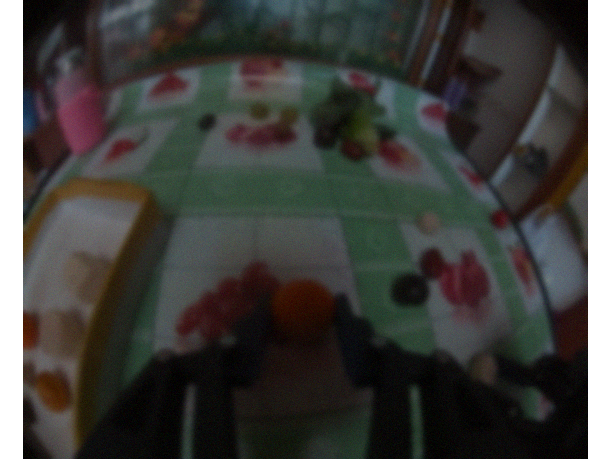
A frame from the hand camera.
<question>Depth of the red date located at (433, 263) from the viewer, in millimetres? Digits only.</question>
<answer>152</answer>
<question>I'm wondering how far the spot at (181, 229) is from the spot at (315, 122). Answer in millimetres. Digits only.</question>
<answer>224</answer>
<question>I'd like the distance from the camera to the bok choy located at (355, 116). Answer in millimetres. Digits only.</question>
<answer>227</answer>
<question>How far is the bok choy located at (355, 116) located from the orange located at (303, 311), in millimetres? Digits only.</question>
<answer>235</answer>
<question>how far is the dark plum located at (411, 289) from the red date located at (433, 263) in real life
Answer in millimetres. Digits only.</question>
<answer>44</answer>
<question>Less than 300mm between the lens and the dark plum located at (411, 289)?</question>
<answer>Yes.</answer>
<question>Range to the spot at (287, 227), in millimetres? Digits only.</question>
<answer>162</answer>
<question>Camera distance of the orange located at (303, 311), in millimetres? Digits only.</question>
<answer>98</answer>
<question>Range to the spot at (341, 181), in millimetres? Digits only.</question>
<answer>205</answer>
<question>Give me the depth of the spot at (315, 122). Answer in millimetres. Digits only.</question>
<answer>265</answer>
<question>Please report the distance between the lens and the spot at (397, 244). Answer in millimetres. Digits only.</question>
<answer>173</answer>
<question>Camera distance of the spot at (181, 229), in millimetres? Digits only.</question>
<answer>147</answer>
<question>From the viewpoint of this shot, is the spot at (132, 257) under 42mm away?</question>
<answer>No.</answer>
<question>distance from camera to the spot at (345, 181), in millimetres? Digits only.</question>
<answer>206</answer>
